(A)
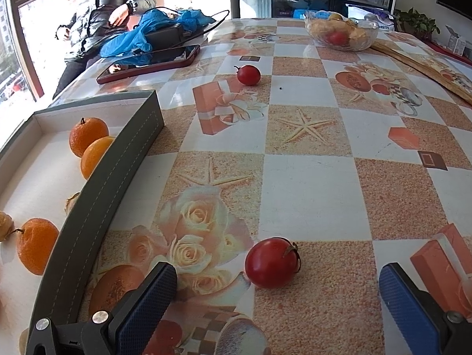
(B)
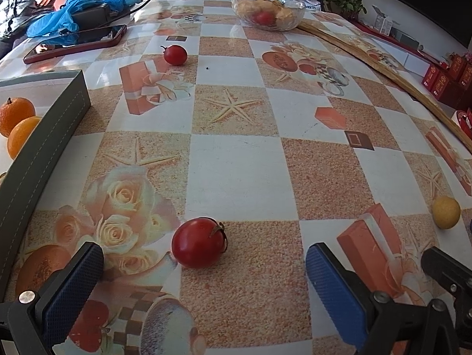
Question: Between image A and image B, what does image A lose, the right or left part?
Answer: right

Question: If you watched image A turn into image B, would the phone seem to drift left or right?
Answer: left

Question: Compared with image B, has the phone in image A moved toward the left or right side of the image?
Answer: right

